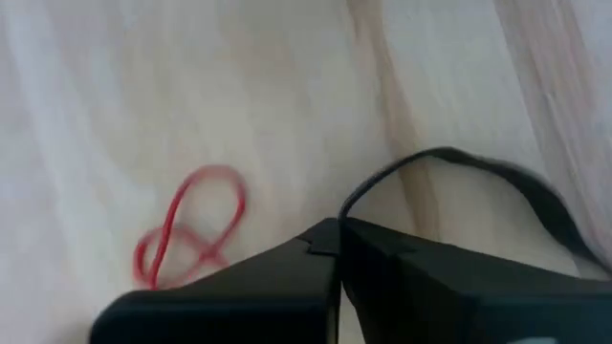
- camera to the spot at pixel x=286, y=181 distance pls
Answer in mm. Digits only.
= 120
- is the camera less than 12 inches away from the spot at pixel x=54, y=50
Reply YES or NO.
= YES
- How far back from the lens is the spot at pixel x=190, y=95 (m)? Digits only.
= 0.126
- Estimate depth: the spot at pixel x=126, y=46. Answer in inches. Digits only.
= 5.1
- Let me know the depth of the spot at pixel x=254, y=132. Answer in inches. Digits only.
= 4.8
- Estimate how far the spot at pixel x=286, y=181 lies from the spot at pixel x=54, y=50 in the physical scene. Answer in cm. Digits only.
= 11.9
